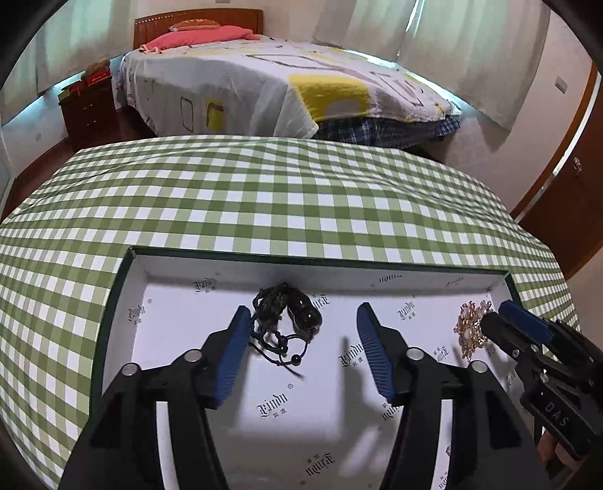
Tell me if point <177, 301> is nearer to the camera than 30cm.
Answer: yes
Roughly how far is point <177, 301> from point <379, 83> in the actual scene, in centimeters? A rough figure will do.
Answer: Roughly 77cm.
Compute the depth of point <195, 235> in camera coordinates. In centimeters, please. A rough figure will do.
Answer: The camera is 17cm from point <195, 235>.
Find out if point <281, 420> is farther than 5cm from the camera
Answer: yes
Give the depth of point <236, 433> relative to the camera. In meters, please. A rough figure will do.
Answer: Roughly 0.10m.
